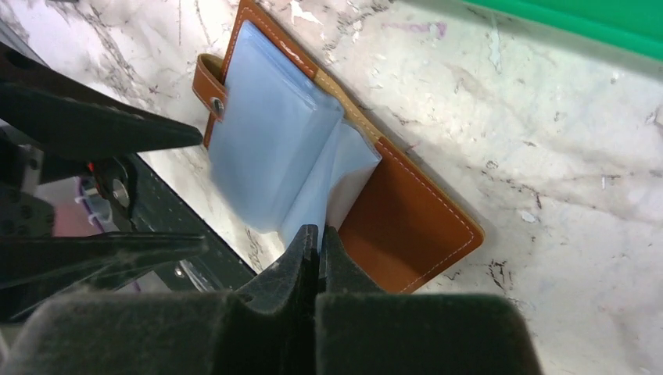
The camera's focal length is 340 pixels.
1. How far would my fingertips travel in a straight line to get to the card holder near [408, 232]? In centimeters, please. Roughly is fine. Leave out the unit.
4
